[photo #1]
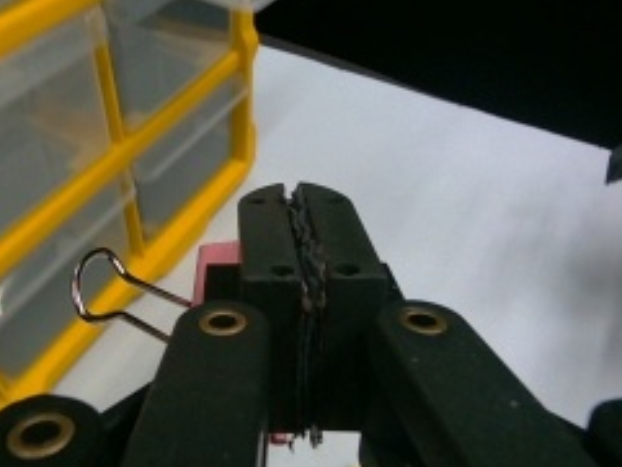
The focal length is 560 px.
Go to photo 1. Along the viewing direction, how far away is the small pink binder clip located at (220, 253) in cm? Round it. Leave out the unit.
10

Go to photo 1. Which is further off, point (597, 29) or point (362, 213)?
point (597, 29)

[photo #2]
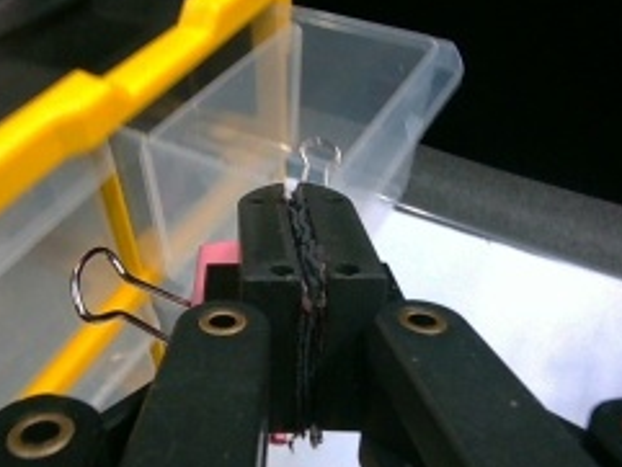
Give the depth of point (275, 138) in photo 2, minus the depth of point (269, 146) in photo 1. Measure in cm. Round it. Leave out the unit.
-20

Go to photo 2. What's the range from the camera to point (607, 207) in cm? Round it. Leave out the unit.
147

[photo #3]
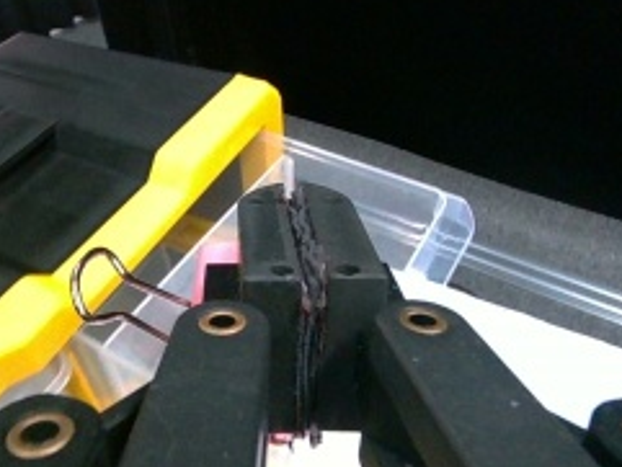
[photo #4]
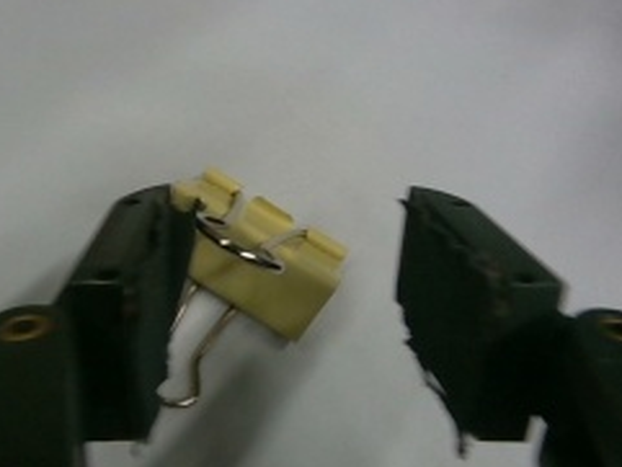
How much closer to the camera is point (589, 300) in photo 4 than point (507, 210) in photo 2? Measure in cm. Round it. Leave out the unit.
129

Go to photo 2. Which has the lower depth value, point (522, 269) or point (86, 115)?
point (86, 115)

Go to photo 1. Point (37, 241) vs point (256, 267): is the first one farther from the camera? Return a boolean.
true

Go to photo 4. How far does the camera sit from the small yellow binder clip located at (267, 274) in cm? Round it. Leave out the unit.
12

